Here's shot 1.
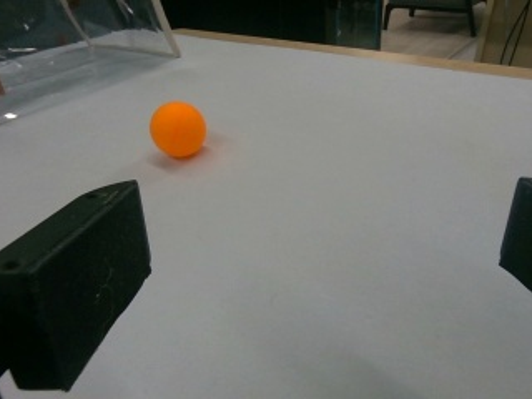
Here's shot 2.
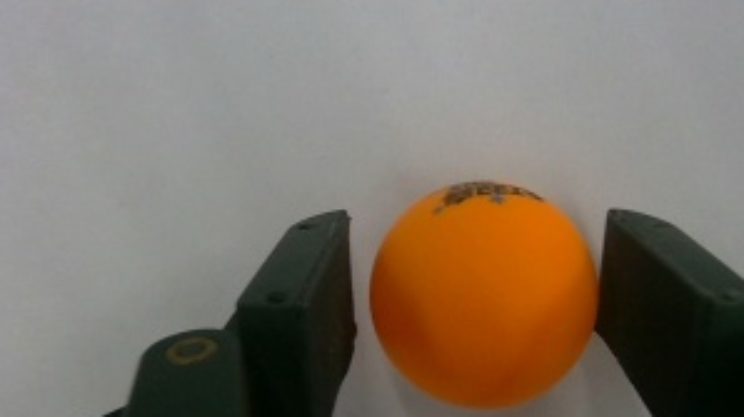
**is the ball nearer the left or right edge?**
Right.

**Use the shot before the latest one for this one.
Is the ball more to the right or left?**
Left.

